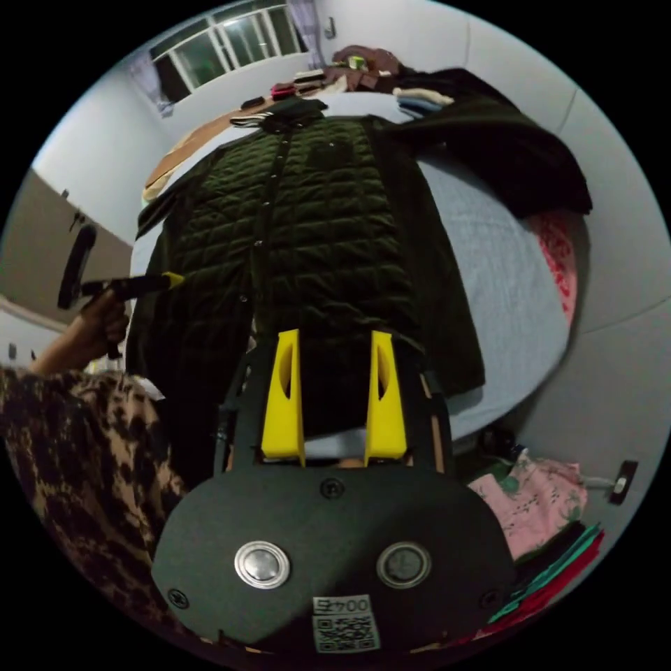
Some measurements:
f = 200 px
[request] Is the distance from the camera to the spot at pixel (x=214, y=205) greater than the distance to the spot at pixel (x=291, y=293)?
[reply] Yes.
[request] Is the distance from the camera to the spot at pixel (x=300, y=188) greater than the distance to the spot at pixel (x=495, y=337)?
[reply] Yes.
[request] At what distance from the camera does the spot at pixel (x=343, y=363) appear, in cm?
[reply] 25.1
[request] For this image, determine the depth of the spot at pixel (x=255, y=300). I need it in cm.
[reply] 27.6
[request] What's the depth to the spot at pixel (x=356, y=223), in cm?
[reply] 28.2
